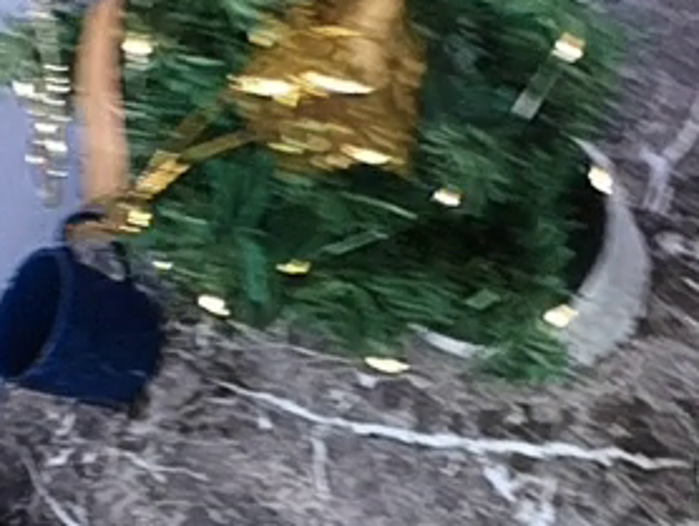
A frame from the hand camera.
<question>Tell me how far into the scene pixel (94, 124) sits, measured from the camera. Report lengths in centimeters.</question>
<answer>Approx. 17.7 centimeters.</answer>
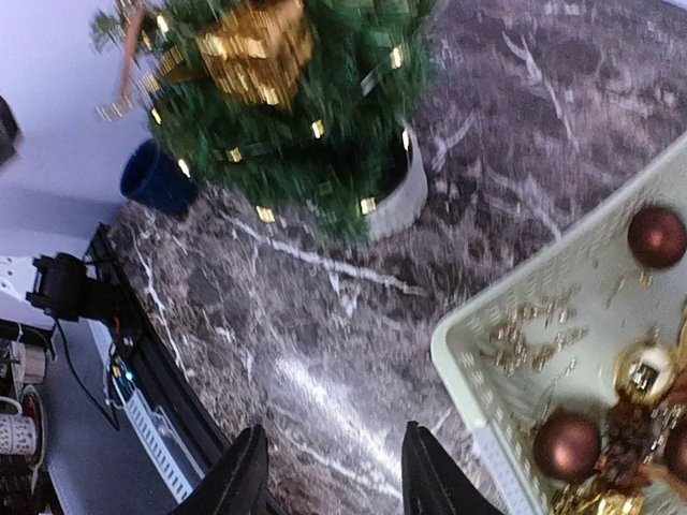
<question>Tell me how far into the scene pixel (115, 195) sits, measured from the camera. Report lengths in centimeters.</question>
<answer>Approx. 62.0 centimeters.</answer>
